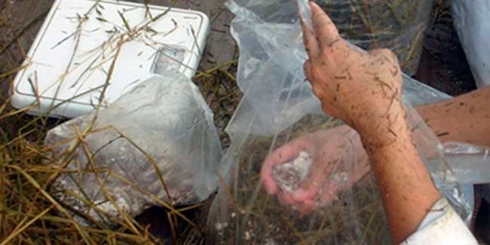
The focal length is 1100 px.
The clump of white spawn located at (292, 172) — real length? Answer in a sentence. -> I make the clump of white spawn located at (292, 172) about 0.07 meters.
